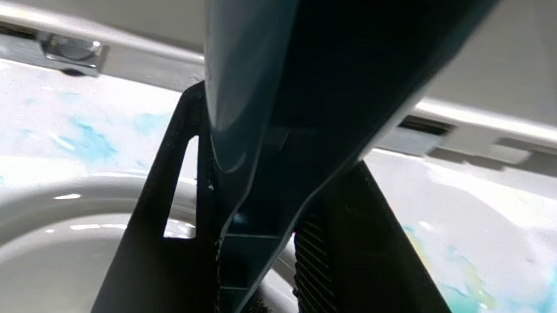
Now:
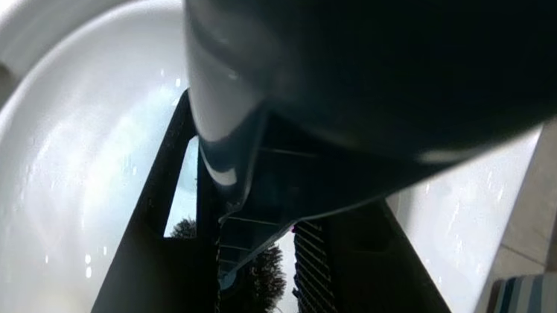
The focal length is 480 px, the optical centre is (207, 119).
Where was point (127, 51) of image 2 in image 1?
[11, 301]
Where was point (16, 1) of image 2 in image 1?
out of view
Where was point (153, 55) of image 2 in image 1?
[50, 290]
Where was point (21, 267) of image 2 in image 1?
out of view
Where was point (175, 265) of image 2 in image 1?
on the gripper
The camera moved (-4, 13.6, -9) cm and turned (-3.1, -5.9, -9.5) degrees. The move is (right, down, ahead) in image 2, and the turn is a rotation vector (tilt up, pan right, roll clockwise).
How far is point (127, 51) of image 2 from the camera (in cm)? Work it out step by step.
In image 1: (11, 301)
Lens distortion: small
Corrected for the turn = (11, 301) rotated by (3.1, 5.9, 9.5) degrees = (46, 237)
Parallax in y = 237 - 51 = 186 px
Pixels from centre = 237 - 119 = 118 px
Depth = (focal length * move down - pixels from centre * move ahead) / parallax = (480 * 13.6 - 118 * (-9)) / 186 = (6528 - (-1062)) / 186 = 7590 / 186 = 40.8 cm
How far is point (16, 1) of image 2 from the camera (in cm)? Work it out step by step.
In image 1: out of view, so can't triangulate
Estimated depth: about 31.3 cm
